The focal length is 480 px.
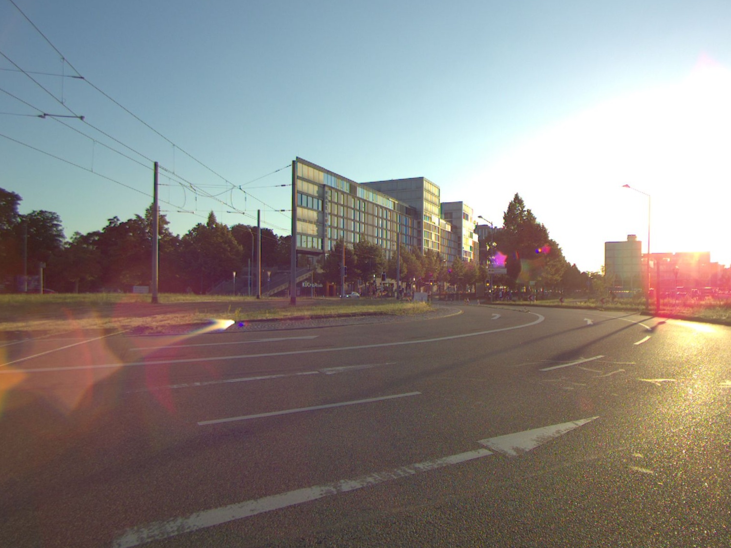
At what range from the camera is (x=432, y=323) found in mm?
15727

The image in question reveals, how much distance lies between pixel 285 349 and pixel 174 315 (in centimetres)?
878

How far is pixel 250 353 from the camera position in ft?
30.3

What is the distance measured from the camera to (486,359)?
879 cm

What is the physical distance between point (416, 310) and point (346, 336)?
10087 mm

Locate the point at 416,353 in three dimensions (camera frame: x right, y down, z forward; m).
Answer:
(1.02, 1.53, 9.44)

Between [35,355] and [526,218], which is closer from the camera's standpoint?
[35,355]

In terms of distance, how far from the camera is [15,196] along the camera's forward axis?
7324 centimetres

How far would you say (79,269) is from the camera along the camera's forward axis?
219 feet

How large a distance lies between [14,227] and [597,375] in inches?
3634

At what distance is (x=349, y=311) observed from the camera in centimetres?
1941

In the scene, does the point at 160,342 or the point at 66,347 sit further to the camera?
the point at 160,342

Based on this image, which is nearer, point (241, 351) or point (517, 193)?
point (241, 351)

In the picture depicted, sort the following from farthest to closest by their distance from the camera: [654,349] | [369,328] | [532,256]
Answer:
[532,256], [369,328], [654,349]

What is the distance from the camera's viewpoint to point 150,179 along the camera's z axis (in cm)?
3062

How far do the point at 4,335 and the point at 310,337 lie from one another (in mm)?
7032

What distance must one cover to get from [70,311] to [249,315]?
301 inches

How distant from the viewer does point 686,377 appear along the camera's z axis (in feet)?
24.2

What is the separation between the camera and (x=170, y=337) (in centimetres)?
1126

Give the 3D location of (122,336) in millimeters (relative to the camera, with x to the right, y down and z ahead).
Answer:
(-5721, 1421, 11522)

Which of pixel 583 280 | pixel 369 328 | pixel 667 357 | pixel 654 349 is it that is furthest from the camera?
pixel 583 280

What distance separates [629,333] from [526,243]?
54.4m

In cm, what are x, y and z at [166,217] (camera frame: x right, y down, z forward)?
(-2963, -808, 7256)
